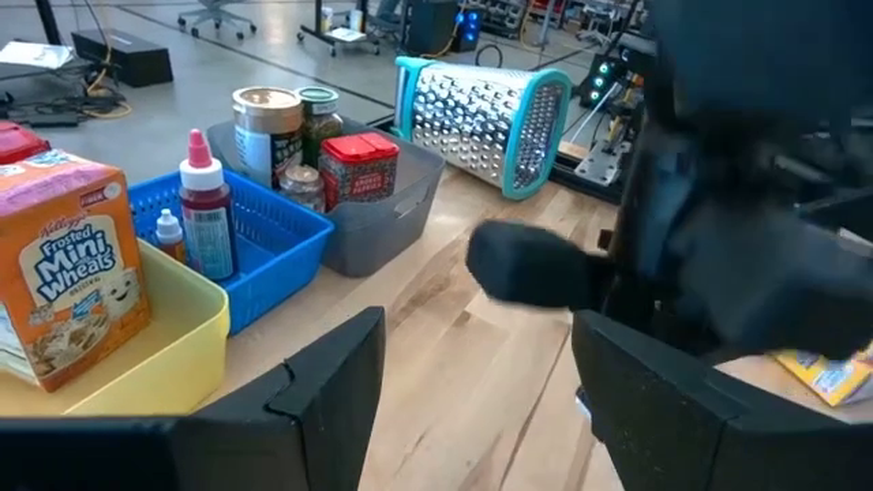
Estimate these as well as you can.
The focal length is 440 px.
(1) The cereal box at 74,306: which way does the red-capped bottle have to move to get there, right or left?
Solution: left
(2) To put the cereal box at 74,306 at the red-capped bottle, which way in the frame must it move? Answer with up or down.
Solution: up
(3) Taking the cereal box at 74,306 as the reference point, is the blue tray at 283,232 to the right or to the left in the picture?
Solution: right
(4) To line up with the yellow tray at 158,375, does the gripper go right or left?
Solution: left
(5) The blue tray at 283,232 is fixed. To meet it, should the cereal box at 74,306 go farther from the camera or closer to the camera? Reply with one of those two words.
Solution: farther
